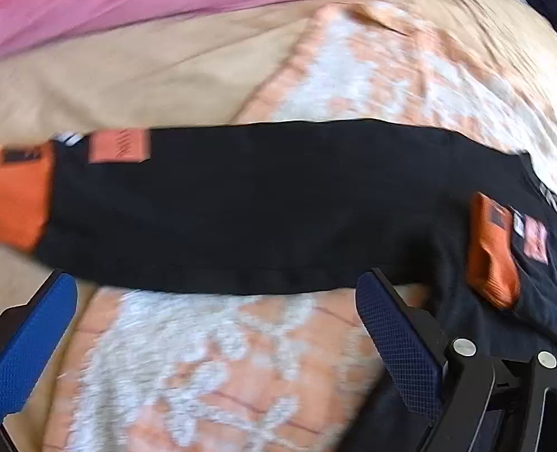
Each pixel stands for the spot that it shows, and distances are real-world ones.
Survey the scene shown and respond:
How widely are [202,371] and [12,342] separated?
13.1 cm

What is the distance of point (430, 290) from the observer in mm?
223

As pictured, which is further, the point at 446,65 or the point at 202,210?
the point at 446,65

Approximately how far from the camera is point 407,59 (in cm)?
39.4

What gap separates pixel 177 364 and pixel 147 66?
10.28 inches

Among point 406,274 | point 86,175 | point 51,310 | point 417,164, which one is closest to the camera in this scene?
point 51,310

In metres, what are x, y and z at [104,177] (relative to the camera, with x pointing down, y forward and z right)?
(-0.032, 0.213, -0.118)

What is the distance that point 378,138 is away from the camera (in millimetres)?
278

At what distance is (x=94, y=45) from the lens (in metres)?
0.283

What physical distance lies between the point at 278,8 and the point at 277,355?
0.416m

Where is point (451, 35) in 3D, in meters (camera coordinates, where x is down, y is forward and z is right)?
(-0.305, 0.475, 0.315)

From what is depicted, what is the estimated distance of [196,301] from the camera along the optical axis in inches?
7.85

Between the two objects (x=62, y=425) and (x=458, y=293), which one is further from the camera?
(x=458, y=293)

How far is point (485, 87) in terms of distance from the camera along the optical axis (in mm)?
426

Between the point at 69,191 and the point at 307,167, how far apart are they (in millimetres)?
168

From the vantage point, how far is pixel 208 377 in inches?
6.99

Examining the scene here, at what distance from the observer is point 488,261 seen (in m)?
0.236

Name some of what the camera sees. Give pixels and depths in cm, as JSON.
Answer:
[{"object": "outstretched sleeve", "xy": [243, 203], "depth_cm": 23.2}]
